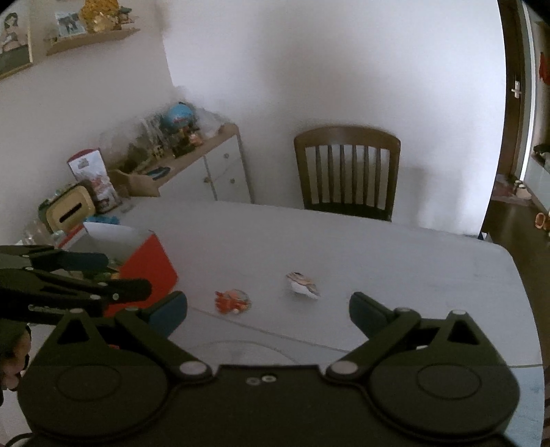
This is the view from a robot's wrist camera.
- How long is the orange toy at [232, 302] physically?
- 6 centimetres
- Which one is more in the foreground, the box at [147, 265] or the yellow container at [70, 209]?
- the box
- dist the orange toy at [232, 302] to the yellow container at [70, 209]?
- 65 centimetres
